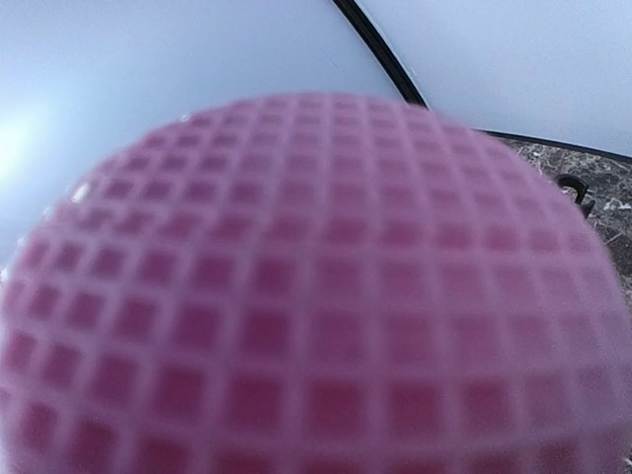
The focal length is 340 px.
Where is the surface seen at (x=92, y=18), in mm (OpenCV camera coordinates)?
(-422, -430, 473)

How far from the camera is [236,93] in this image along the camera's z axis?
63.8 centimetres

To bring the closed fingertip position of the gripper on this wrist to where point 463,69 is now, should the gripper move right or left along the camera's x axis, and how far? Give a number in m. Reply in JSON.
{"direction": "right", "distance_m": 0.309}

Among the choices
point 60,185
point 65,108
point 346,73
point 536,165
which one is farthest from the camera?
point 346,73

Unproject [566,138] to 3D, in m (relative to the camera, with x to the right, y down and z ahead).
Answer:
(0.466, -0.178, 0.467)

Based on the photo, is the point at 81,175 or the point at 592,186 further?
the point at 81,175

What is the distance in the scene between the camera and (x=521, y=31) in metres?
0.38

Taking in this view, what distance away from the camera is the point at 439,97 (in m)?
0.70

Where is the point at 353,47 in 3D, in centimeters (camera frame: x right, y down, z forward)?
(10.6, -43.7, 69.3)

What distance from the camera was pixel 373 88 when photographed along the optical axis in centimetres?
74.4

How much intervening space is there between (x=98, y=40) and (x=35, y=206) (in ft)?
1.18

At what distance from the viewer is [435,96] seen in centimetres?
71.2

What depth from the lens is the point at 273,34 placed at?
622 millimetres

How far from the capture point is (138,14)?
50.8 cm

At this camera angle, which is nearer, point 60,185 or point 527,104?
point 527,104

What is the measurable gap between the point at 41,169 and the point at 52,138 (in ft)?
0.22

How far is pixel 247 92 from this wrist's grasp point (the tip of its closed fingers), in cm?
66.6

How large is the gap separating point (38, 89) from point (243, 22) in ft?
1.45

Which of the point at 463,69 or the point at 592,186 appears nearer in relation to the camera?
the point at 592,186

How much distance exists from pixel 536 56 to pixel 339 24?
17.37 inches

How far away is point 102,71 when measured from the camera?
20.53 inches

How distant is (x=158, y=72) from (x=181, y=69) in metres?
0.05

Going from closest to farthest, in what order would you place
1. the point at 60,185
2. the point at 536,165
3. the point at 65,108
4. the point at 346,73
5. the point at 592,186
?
the point at 592,186 → the point at 536,165 → the point at 65,108 → the point at 60,185 → the point at 346,73

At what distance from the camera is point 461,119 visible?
70.3cm

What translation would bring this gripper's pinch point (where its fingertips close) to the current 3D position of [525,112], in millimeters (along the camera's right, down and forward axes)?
(409, -287, 419)

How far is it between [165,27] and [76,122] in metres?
0.26
